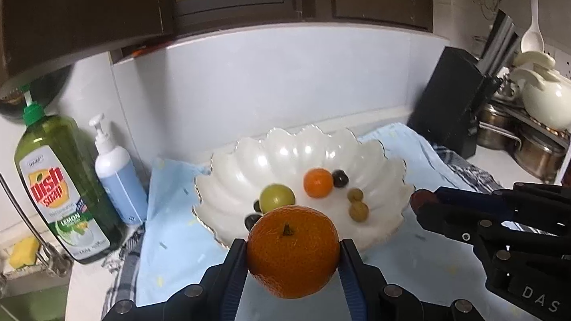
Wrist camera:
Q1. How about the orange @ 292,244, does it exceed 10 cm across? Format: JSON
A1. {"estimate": false}

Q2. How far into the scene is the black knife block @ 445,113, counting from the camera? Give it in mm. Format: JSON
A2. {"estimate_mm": 427}

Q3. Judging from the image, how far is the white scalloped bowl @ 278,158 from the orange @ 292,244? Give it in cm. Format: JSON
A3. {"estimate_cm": 32.3}

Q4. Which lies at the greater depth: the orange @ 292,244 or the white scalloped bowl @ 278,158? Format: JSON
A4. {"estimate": "white scalloped bowl"}

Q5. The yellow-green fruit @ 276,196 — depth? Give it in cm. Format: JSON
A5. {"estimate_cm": 31.0}

